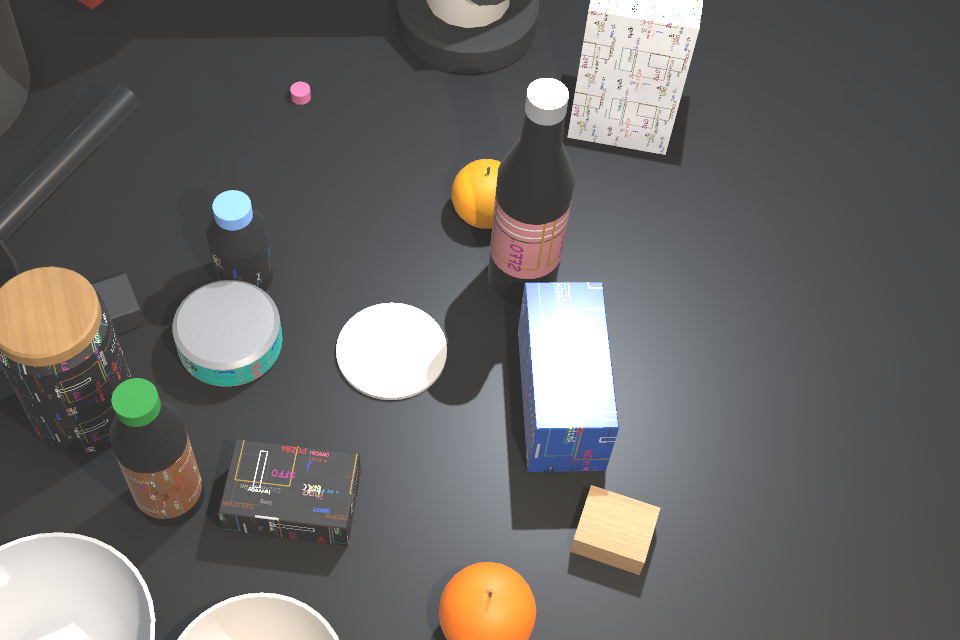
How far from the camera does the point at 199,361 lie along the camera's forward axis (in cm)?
100.8

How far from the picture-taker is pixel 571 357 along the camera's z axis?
0.979 metres

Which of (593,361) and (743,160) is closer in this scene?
(593,361)

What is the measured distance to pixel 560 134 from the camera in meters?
0.935

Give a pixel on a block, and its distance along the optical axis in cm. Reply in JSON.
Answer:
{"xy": [615, 530], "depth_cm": 95.9}

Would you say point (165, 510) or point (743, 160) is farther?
point (743, 160)

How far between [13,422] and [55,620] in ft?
0.563

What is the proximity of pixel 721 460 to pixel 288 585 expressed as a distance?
0.352 meters

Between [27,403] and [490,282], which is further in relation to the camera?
[490,282]

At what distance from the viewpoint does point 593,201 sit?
115.4 cm

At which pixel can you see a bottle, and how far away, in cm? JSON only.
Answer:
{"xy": [155, 454], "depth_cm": 87.5}

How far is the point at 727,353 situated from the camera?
107.5 cm

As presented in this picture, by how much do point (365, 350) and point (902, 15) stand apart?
666 mm

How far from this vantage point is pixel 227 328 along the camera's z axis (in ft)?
3.356

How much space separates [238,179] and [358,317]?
0.184 m

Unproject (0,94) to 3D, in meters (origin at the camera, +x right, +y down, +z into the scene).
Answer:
(-0.422, -0.199, 1.131)

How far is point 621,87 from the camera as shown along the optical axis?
1.123m

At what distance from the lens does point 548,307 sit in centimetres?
100.2

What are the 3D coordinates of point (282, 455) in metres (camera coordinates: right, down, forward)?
(-0.149, 0.102, 0.967)
